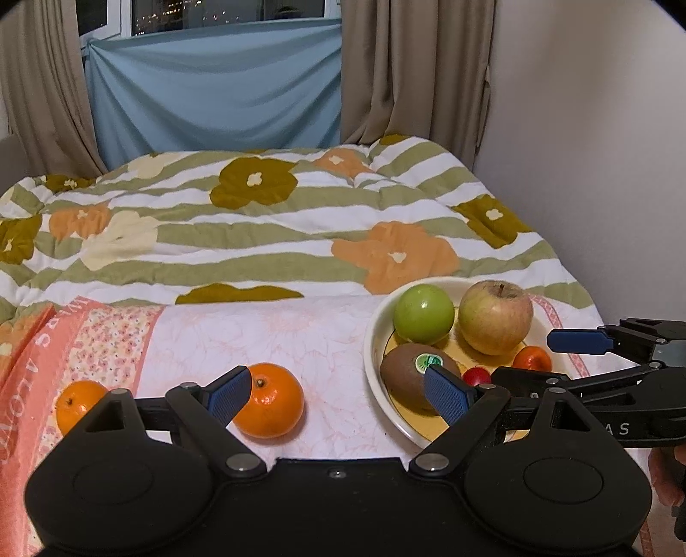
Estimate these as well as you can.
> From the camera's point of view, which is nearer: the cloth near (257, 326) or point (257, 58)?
cloth near (257, 326)
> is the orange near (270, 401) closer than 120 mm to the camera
No.
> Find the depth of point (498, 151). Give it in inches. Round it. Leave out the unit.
44
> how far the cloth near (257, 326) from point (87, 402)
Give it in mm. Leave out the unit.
178
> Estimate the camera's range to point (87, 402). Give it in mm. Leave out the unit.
181
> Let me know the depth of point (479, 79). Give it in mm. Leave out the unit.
1005
